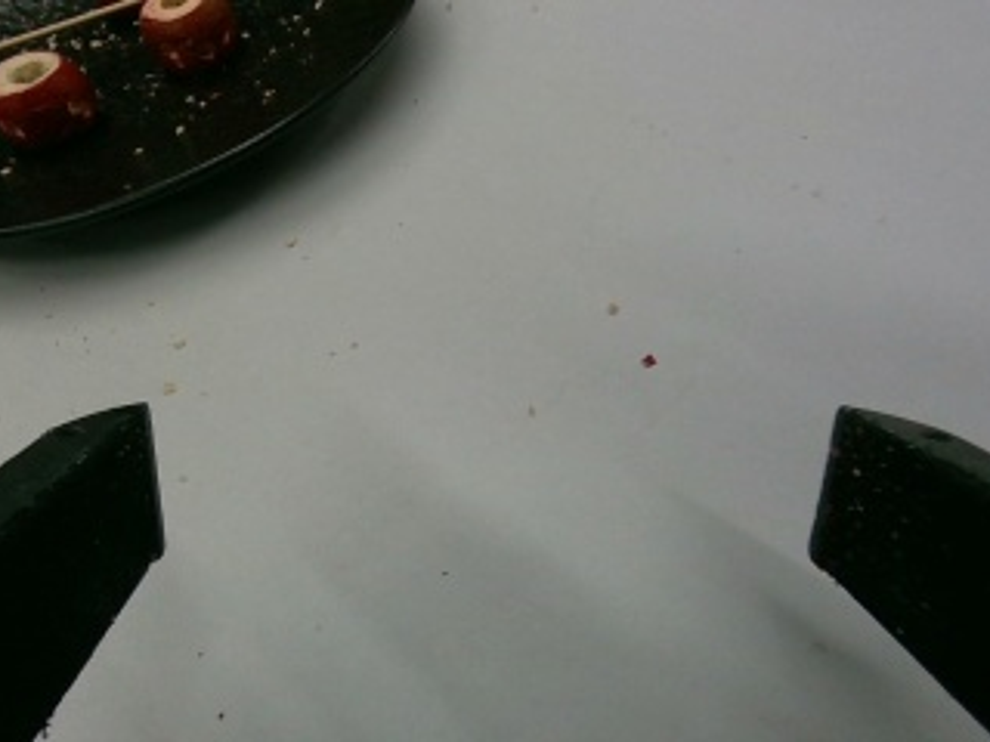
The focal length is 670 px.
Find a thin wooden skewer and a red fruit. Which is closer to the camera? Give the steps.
Thin wooden skewer: at (44, 32), depth ≈ 25.2 cm
Red fruit: at (38, 94), depth ≈ 19.7 cm
Comparison: 19.7 < 25.2
Answer: red fruit
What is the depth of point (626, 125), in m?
0.183
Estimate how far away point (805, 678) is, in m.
0.101
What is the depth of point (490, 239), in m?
0.166
